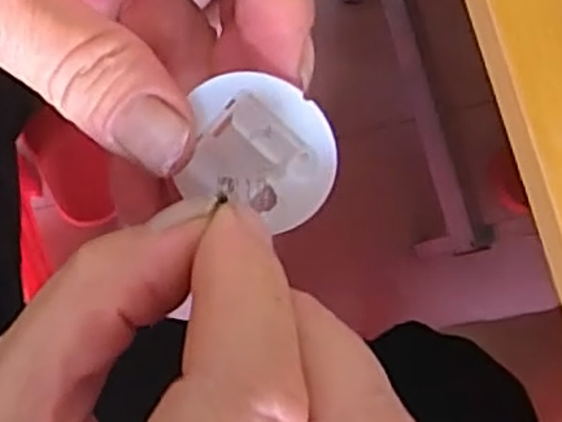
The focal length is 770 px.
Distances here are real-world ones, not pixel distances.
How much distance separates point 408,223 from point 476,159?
9.8cm

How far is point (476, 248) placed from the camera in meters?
0.67

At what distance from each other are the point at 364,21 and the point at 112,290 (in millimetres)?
672

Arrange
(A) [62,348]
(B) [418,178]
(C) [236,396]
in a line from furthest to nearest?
(B) [418,178] > (A) [62,348] > (C) [236,396]

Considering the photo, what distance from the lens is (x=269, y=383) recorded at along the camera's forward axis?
0.11 m

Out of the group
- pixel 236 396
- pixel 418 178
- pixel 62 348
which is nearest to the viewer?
pixel 236 396

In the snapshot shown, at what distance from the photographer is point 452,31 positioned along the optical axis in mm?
732

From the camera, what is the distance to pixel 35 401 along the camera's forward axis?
5.15 inches

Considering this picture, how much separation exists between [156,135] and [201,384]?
5.0cm

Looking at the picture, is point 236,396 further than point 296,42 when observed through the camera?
No

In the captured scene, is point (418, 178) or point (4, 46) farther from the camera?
point (418, 178)

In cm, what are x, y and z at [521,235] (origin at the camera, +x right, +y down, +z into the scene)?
(20.0, 2.0, 67.3)

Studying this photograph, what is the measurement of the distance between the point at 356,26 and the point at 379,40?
0.03m

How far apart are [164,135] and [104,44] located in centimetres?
2.1

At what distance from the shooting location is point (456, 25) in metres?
0.73

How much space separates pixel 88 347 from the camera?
0.13 m

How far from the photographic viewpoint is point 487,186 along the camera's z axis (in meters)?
0.78

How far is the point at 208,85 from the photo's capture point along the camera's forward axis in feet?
0.48

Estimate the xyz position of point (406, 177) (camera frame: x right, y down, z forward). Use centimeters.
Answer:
(12.1, -3.3, 76.2)

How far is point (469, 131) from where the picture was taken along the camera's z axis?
77.5 cm

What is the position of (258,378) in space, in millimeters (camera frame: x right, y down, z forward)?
(-3, 24, 112)

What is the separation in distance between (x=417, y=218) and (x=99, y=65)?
630 millimetres
